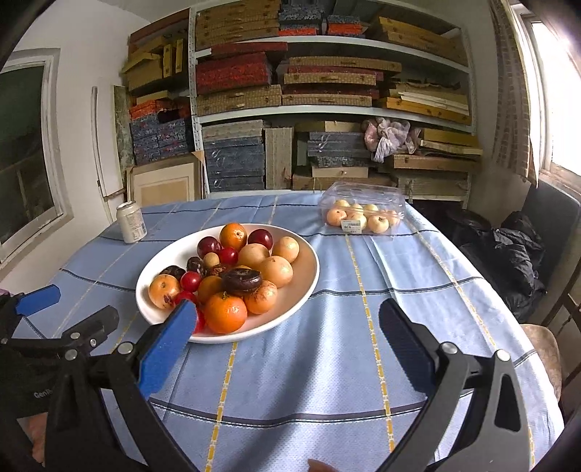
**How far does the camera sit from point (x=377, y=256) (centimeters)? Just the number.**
35.0

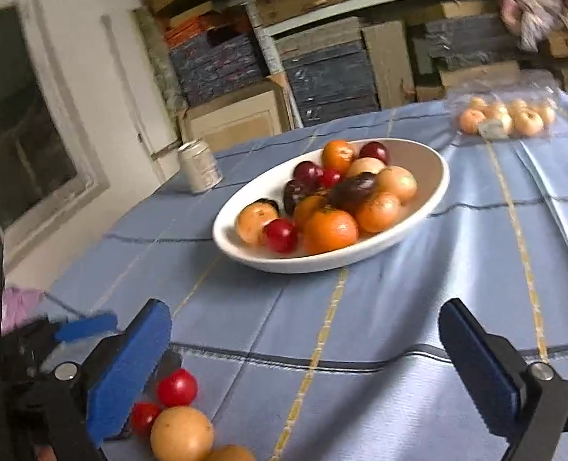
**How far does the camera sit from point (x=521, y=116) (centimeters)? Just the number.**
33.9

